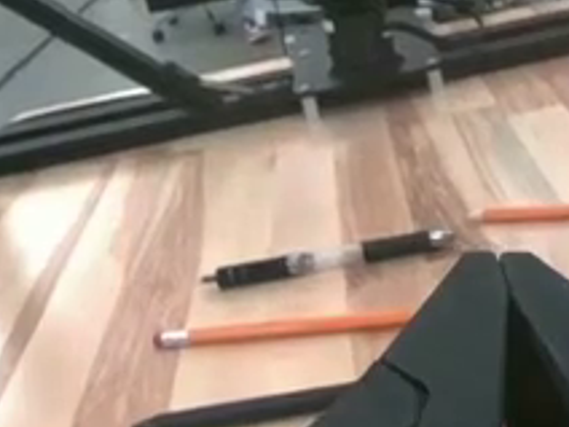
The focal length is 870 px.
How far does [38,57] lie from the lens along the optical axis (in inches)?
141.71

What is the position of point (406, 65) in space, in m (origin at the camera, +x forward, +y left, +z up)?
(0.729, -0.105, 0.126)

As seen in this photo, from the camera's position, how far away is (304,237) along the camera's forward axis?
1.784ft

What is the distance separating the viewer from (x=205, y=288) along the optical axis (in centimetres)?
51.9

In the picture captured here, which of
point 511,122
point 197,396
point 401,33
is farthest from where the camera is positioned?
point 401,33

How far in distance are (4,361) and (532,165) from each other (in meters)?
0.335

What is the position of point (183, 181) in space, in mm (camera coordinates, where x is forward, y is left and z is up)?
(676, 73, 26)

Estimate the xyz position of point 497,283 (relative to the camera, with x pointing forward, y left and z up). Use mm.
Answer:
(93, -23, -8)

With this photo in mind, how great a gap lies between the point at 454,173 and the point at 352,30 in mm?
214

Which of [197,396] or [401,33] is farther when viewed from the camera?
[401,33]

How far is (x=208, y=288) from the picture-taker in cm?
51.8

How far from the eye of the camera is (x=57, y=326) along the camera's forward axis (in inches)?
20.59

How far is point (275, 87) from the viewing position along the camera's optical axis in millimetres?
755

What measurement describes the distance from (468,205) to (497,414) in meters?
0.475

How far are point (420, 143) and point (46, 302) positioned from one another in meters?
0.273

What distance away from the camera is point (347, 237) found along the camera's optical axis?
0.530 m

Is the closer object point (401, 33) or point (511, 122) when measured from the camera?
point (511, 122)

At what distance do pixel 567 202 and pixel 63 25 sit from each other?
1.447 feet

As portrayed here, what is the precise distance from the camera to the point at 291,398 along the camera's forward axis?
15.71 inches

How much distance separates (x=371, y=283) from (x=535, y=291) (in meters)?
0.392

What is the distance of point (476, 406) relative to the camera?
67 millimetres

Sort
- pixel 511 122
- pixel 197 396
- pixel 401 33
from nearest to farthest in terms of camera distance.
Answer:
pixel 197 396 < pixel 511 122 < pixel 401 33
